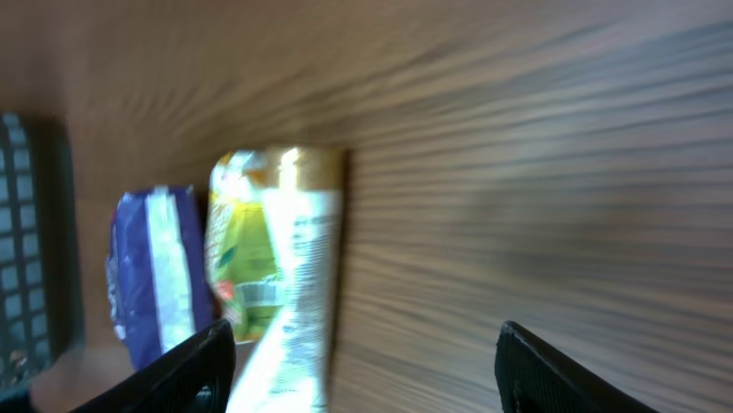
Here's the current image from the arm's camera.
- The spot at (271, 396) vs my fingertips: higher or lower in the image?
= lower
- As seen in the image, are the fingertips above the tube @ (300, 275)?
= no
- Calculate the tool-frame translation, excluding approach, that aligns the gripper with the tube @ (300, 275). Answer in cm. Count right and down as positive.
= (-3.8, 5.9)
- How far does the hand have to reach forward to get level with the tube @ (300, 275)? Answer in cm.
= 11.1
